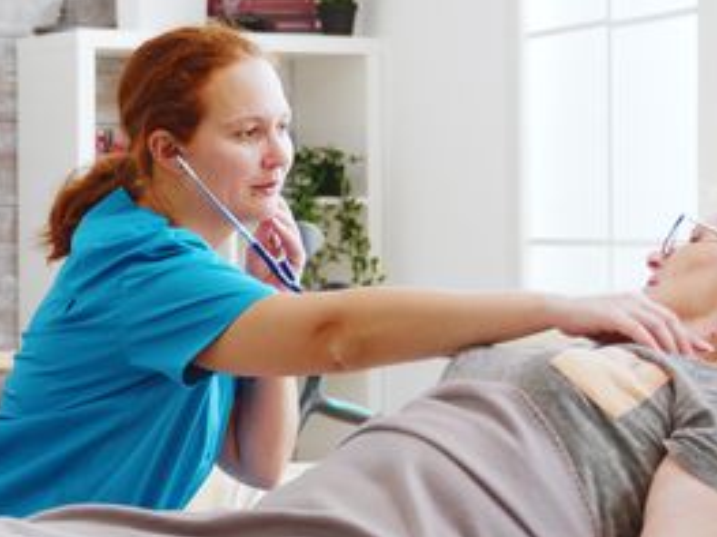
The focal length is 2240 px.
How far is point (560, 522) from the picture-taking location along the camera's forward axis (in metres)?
1.92

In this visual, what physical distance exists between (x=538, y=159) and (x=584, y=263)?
27 cm

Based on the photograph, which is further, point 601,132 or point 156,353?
point 601,132

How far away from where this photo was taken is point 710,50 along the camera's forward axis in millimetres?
3857

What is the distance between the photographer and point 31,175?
4850mm

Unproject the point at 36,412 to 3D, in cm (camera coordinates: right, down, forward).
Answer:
(-34, 15, 234)

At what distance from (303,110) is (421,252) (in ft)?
1.85

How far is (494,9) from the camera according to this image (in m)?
4.49

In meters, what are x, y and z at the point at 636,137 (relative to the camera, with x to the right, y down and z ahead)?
(0.50, -0.24, 4.13)

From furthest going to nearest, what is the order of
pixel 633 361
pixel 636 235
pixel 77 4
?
1. pixel 77 4
2. pixel 636 235
3. pixel 633 361

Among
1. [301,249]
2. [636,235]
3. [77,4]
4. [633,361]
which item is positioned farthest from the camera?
[77,4]

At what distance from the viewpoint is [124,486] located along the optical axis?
226 cm

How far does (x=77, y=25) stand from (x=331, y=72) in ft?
1.89

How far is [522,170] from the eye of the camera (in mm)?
4407

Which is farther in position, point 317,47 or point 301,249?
point 317,47

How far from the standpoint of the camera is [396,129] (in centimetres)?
489

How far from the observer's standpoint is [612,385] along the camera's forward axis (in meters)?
2.02

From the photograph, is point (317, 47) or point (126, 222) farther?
point (317, 47)

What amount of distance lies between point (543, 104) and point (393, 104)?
0.56m

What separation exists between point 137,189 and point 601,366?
60 centimetres

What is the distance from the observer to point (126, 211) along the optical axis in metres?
2.32

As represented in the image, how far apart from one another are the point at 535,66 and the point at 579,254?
1.33ft

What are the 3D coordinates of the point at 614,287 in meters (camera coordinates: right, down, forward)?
(0.47, 0.04, 4.18)
